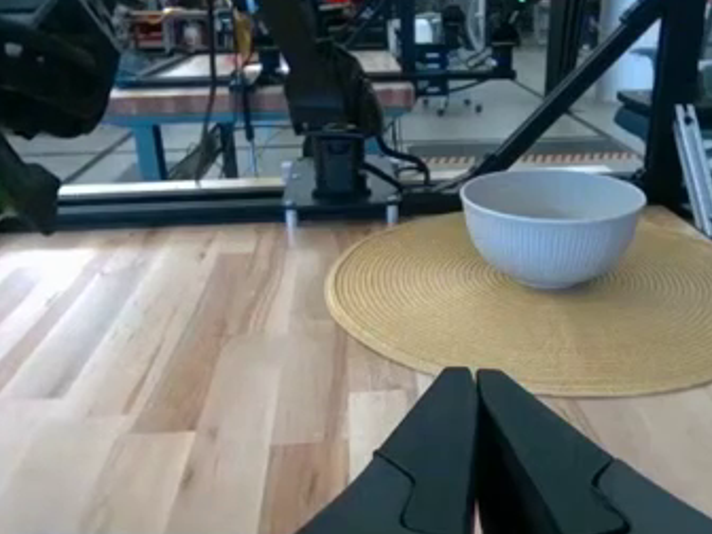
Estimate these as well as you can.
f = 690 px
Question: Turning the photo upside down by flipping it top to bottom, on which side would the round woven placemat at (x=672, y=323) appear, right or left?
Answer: right

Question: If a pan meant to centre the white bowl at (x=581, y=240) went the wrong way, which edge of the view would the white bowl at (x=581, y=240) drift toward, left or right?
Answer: right

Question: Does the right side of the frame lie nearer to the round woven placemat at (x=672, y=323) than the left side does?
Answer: yes

